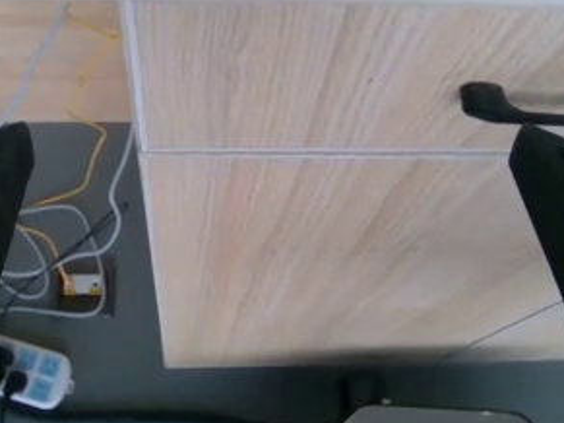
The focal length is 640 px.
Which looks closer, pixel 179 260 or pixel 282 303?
pixel 179 260

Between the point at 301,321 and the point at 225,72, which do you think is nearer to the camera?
the point at 225,72

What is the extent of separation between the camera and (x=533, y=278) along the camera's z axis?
2.008ft

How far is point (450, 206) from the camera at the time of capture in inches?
17.08

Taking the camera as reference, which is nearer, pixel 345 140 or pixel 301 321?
pixel 345 140

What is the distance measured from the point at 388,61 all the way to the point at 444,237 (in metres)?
0.24

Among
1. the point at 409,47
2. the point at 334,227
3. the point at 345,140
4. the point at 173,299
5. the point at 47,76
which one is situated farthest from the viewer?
the point at 47,76

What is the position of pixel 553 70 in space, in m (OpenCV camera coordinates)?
(0.121, -0.063, 0.295)

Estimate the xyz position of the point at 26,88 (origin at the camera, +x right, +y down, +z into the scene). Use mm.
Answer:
(-384, -184, 932)

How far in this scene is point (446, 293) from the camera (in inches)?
25.40

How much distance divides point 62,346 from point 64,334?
0.055ft

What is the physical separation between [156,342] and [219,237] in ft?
1.82

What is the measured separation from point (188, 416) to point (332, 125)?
71.5cm

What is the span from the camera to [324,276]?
0.56m

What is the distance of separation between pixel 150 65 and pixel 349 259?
29.7 cm

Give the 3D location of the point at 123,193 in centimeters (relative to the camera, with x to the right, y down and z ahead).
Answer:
(-25.3, -2.9, 101.2)

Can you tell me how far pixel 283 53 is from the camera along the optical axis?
263 millimetres

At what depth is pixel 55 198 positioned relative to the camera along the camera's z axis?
3.254ft

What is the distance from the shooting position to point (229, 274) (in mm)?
534

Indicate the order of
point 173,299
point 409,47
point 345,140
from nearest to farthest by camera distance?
1. point 409,47
2. point 345,140
3. point 173,299

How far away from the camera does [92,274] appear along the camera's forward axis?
3.168 ft

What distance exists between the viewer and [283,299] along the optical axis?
0.62 m

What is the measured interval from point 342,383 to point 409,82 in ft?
2.48
